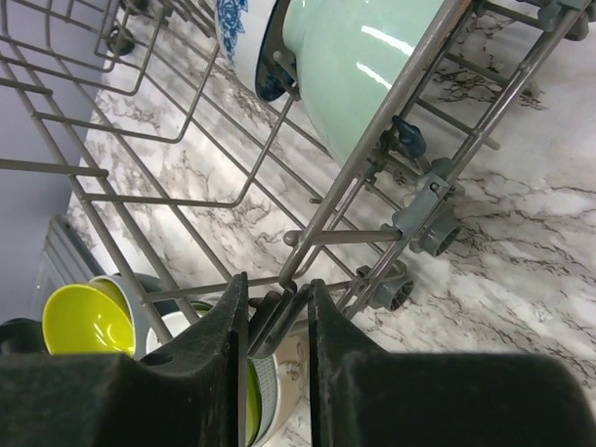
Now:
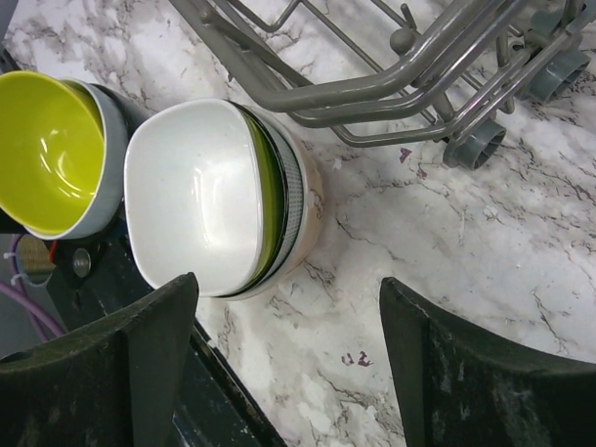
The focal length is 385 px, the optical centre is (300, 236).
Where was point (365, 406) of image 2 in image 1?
out of view
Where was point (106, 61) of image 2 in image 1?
[137, 230]
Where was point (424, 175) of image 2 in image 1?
[381, 323]
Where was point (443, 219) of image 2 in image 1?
hidden
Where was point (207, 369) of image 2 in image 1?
out of view
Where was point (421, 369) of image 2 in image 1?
on the gripper
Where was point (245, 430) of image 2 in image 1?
out of view
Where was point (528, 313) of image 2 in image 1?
hidden
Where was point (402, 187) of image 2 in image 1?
[366, 333]
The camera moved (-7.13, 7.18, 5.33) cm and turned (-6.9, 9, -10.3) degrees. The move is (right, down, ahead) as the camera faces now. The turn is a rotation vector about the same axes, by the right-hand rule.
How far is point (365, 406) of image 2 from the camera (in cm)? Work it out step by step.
Match in image 1: out of view, so can't triangulate
Depth ~ 25.3 cm
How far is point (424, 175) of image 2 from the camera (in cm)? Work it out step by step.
Match in image 1: (381, 323)
Lens distortion: small
With the camera's turn undone = (381, 323) rotated by (6.9, -9, 10.3) degrees = (307, 282)
Parallax in x = 307 - 424 = -117 px
Pixels from centre = 307 - 300 = 7 px
Depth = (focal length * move right - pixels from centre * move ahead) / parallax = (385 * (-7.13) - 7 * 5.33) / (-117) = (-2745.05 - 37.31) / (-117) = -2782.36 / (-117) = 23.8 cm
